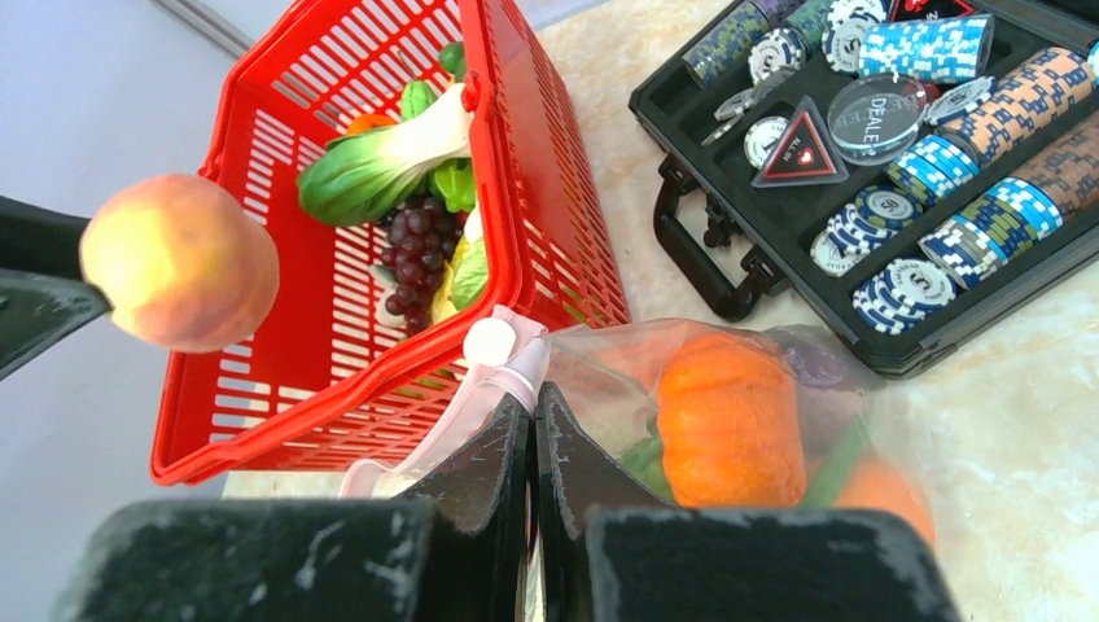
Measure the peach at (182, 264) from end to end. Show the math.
Actual size ≈ 6.8 cm
Edges: (120, 327), (240, 207)
Size in the image = √((240 - 120)² + (327 - 207)²) = 170 px
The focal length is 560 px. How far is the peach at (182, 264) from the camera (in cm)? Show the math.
Distance from the camera = focal length · actual size / size in the image = 560 · 6.8 / 170 = 22.4 cm
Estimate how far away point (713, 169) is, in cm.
43.9
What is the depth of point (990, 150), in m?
0.327
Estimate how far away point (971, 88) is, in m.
0.343
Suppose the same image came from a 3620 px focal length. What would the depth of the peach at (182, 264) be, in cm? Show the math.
Distance from the camera = focal length · actual size / size in the image = 3620 · 6.8 / 170 = 144.8 cm
